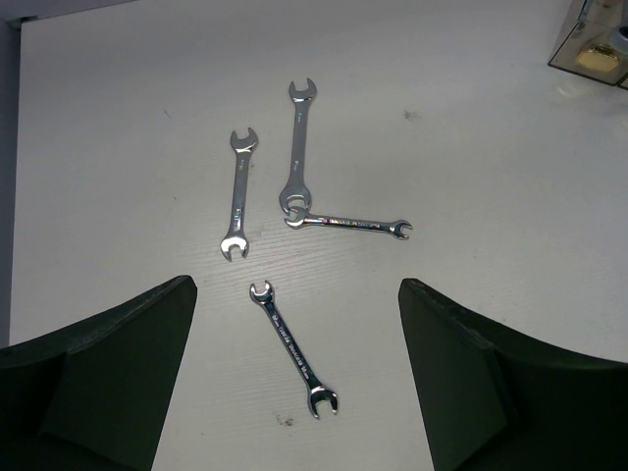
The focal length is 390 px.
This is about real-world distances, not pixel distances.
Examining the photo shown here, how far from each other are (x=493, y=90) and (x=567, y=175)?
12.7 centimetres

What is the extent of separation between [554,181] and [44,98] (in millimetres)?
625

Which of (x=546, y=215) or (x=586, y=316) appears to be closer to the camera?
(x=586, y=316)

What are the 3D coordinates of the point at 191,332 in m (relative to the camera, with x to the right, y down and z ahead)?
(-0.122, 0.093, 0.394)

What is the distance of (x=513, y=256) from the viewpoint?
0.390m

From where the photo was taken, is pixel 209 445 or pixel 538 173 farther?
pixel 538 173

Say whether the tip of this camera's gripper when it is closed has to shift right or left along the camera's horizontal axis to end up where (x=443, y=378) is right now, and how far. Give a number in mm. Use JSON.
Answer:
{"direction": "right", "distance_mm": 41}

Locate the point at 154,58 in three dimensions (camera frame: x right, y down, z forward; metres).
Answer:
(-0.202, -0.238, 0.494)

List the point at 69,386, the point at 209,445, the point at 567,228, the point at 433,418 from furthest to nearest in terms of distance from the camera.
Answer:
the point at 567,228
the point at 209,445
the point at 433,418
the point at 69,386

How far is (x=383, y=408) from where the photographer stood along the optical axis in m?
0.361

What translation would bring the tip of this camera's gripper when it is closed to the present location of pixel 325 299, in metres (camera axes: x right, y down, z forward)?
(0.021, 0.042, 0.244)

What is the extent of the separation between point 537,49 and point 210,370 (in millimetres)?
522

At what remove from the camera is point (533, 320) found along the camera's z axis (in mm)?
372

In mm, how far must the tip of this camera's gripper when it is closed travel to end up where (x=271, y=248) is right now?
265

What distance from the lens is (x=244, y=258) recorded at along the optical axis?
1.348 feet

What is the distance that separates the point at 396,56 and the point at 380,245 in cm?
24.2

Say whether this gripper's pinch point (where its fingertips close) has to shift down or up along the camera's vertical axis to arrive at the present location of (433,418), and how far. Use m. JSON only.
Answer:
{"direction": "down", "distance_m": 0.035}

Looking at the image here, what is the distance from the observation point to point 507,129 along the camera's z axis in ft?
1.408

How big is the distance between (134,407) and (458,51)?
0.508m

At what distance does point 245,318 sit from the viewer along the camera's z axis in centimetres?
39.4

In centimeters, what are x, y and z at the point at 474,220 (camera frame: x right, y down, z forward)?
(17.4, -2.3, 40.4)

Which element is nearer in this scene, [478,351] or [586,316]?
[478,351]

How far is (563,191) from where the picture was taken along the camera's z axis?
404mm

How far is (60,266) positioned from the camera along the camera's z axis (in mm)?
425

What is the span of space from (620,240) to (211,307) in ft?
1.395

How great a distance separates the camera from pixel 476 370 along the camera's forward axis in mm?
82

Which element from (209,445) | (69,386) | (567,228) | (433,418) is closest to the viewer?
(69,386)
